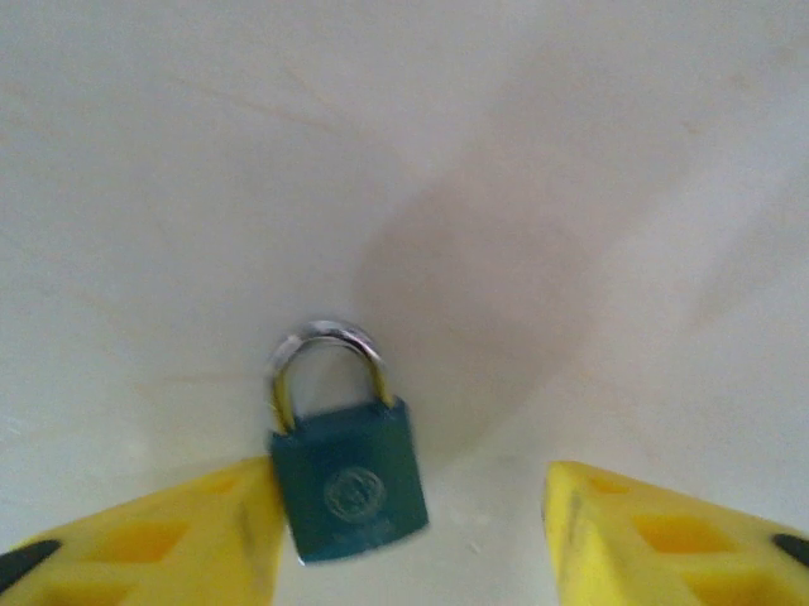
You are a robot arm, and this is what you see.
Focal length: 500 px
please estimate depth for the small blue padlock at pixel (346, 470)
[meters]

Roughly 0.084m.

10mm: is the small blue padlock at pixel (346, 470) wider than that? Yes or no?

Yes.

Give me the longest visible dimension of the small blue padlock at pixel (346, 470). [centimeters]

Roughly 4.1cm.

